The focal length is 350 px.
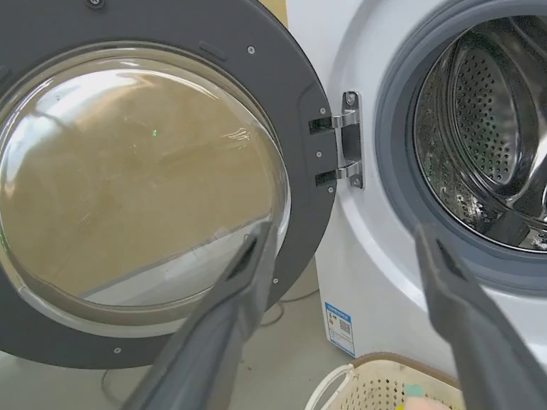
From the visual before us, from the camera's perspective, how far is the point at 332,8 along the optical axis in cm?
42.8

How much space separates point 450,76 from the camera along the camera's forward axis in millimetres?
711

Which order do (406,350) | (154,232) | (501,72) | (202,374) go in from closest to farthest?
(202,374), (154,232), (406,350), (501,72)

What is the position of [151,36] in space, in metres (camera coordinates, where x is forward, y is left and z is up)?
(0.356, 0.113, 0.159)

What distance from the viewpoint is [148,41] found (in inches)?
14.07

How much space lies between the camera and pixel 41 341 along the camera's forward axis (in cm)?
41.8

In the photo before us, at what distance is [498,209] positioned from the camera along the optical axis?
26.86 inches

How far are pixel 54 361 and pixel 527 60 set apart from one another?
84.8 cm

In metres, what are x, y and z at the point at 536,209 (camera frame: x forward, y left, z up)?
(0.635, -0.541, -0.009)

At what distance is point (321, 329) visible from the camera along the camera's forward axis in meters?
0.81

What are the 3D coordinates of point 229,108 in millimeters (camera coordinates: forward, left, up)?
(376, 43, 98)

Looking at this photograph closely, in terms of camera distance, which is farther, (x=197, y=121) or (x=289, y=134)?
(x=289, y=134)

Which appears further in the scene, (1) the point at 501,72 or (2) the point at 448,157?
(2) the point at 448,157

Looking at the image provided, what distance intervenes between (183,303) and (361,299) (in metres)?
0.31

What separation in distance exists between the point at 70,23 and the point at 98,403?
713mm

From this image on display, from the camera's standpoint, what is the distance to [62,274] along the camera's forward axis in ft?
1.24

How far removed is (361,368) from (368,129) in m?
0.37

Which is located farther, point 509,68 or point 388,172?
point 509,68

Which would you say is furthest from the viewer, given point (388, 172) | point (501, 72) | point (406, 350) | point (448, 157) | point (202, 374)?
point (448, 157)

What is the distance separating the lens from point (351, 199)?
1.756ft

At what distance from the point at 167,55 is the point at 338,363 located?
0.64 metres

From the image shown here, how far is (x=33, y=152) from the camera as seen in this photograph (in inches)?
13.78

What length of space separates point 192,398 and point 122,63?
352 mm
